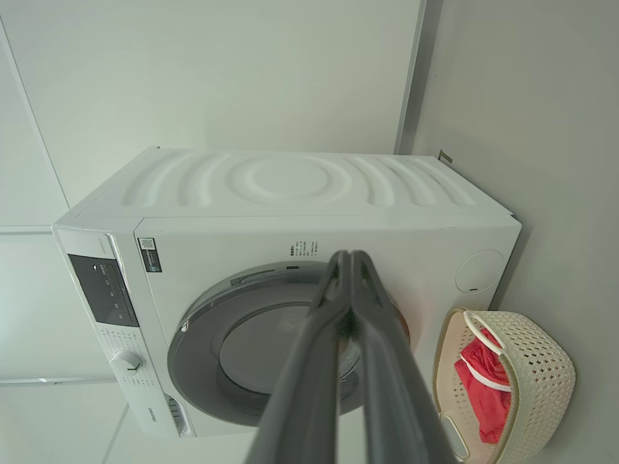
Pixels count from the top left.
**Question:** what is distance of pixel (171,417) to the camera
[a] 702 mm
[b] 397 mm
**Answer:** [a] 702 mm

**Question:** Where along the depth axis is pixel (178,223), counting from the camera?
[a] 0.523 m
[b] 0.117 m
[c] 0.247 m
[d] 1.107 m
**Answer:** [a] 0.523 m

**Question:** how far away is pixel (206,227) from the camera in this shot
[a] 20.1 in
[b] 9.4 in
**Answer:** [a] 20.1 in

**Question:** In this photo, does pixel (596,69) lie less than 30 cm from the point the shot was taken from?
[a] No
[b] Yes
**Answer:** [a] No

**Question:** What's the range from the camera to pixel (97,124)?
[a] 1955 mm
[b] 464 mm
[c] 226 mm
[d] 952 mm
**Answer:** [d] 952 mm

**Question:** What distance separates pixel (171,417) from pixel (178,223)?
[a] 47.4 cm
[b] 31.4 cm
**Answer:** [a] 47.4 cm

